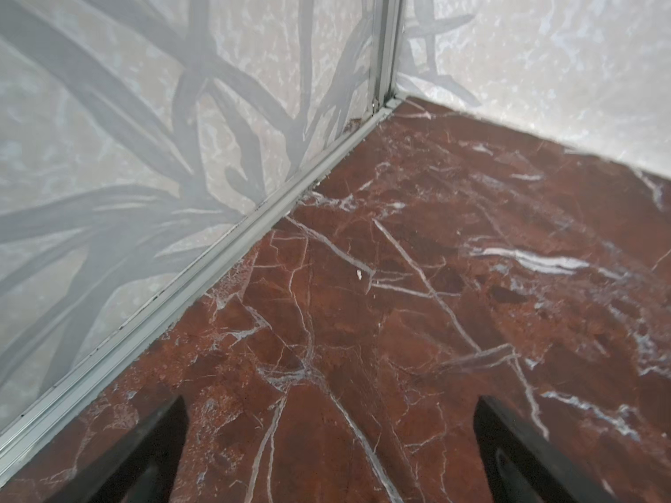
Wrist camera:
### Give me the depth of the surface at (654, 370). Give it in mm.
213 mm

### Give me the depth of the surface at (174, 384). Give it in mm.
209 mm

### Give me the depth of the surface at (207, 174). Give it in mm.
296 mm

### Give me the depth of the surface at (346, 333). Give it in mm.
230 mm

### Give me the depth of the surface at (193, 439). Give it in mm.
190 mm

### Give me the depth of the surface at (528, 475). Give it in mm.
68 mm

